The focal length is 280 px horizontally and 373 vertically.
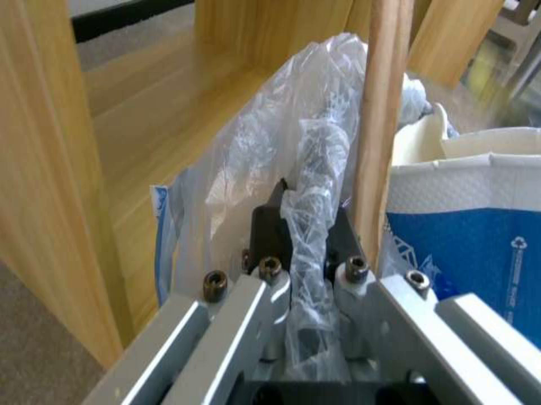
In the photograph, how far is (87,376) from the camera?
402 mm

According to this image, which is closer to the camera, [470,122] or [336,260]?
[336,260]

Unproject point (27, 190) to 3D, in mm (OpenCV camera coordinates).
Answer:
(-192, -7, 216)

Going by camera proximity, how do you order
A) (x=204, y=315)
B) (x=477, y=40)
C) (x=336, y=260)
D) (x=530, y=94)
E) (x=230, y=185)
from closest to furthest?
1. (x=204, y=315)
2. (x=336, y=260)
3. (x=230, y=185)
4. (x=477, y=40)
5. (x=530, y=94)

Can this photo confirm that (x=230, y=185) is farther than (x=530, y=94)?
No

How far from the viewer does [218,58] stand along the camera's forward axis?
73.2cm

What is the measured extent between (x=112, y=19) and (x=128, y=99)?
34.6 centimetres

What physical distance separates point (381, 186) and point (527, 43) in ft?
6.806

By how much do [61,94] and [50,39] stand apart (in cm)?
2.1

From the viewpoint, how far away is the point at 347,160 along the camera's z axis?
0.425ft

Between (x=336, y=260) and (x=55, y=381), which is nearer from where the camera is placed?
(x=336, y=260)

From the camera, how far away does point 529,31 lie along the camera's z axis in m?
1.507

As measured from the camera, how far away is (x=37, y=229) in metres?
0.252

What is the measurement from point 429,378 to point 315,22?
0.616 m

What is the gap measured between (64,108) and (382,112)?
0.152 metres

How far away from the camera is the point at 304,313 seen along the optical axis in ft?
0.319

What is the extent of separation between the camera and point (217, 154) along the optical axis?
0.151m

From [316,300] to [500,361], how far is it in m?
0.052

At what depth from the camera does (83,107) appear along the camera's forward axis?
136 millimetres

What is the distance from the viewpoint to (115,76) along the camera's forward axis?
1.966 ft

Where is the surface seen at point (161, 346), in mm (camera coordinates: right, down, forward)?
(-28, 28, 71)

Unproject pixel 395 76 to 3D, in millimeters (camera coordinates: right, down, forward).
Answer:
(56, -42, 121)

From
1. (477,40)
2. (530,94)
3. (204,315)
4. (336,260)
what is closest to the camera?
(204,315)
